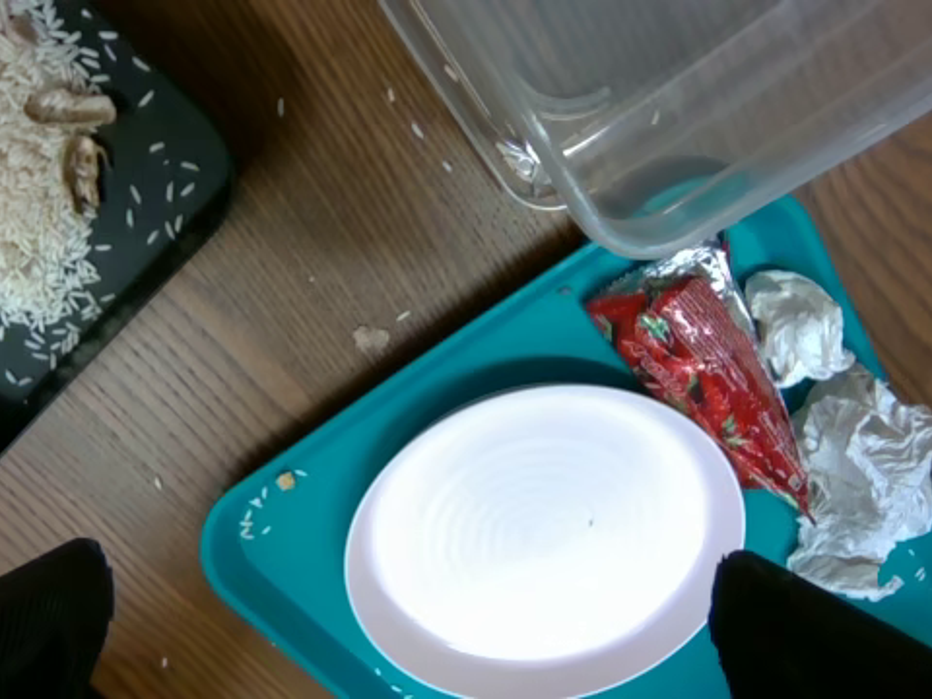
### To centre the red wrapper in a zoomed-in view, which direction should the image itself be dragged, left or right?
left

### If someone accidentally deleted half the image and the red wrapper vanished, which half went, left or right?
right

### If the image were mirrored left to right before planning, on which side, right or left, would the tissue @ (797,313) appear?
left

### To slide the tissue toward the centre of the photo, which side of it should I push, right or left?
right

